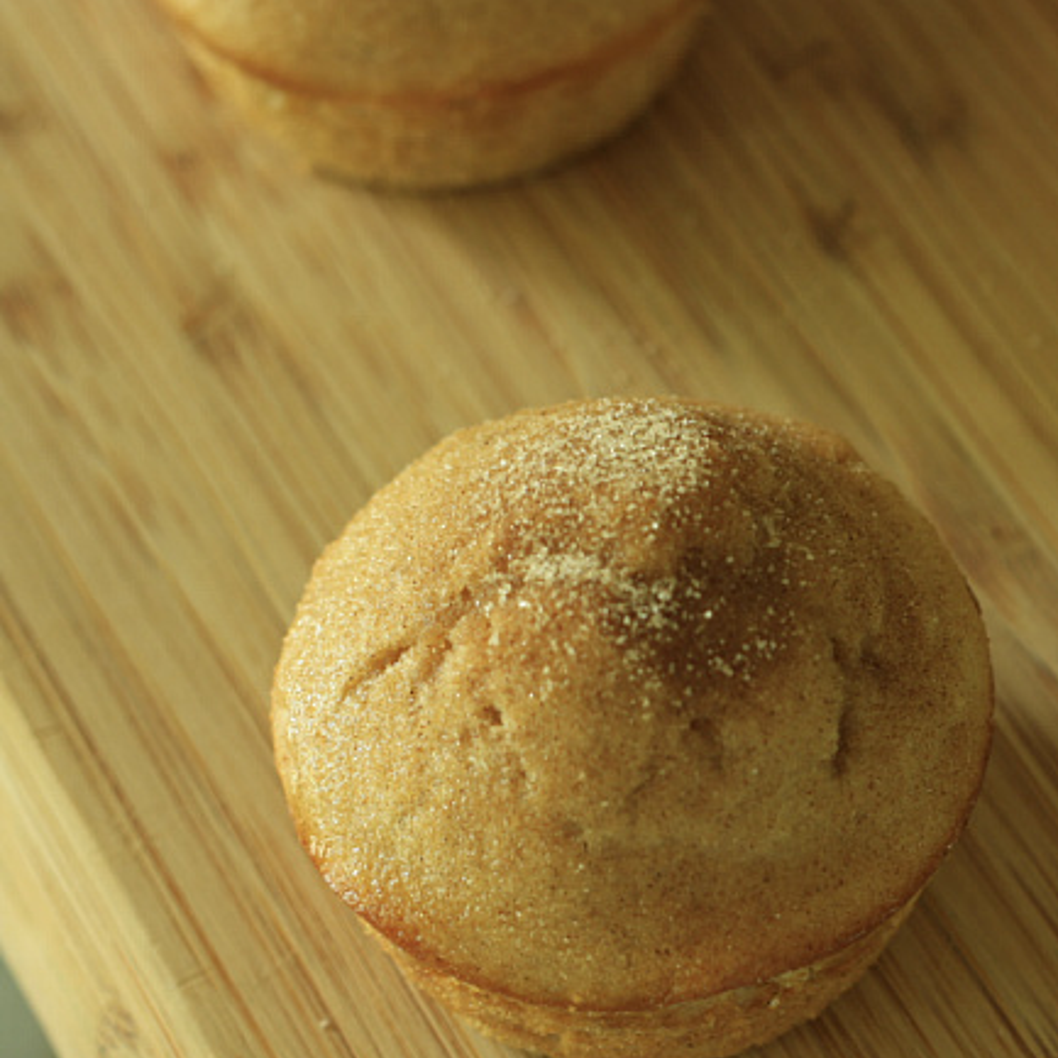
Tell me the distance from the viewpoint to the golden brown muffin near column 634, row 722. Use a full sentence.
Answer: Measured from the camera, the golden brown muffin near column 634, row 722 is 333 mm away.
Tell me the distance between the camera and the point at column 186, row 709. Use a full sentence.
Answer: The image puts the point at column 186, row 709 at a depth of 385 mm.
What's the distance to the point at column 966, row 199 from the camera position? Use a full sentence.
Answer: The scene depth at the point at column 966, row 199 is 431 mm.
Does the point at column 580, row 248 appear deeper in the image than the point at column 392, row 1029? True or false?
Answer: True.
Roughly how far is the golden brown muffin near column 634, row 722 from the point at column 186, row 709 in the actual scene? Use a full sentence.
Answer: Measured point to point, the golden brown muffin near column 634, row 722 and the point at column 186, row 709 are 77 mm apart.
